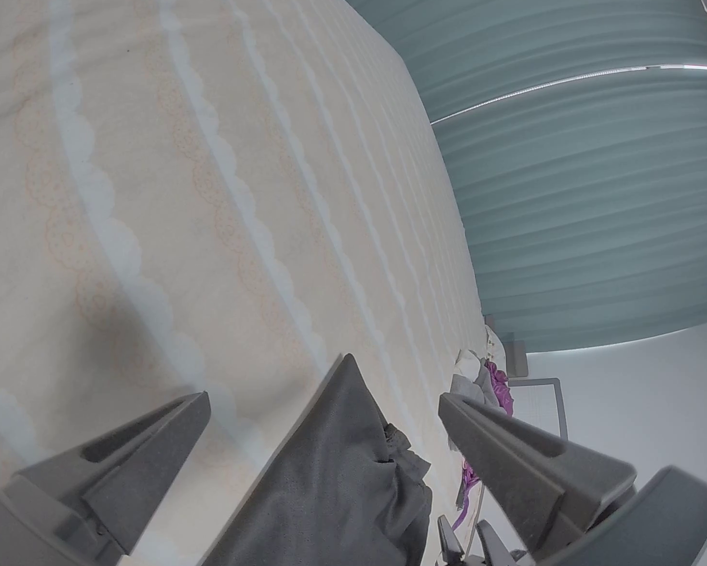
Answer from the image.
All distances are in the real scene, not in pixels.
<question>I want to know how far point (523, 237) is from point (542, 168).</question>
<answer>41.5 centimetres</answer>
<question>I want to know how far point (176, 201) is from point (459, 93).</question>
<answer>160.9 centimetres</answer>
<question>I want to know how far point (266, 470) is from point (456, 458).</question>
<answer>61.6 centimetres</answer>
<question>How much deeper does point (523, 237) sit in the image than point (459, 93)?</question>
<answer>22.3 centimetres</answer>
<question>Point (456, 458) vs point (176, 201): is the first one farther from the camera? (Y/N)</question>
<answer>Y</answer>
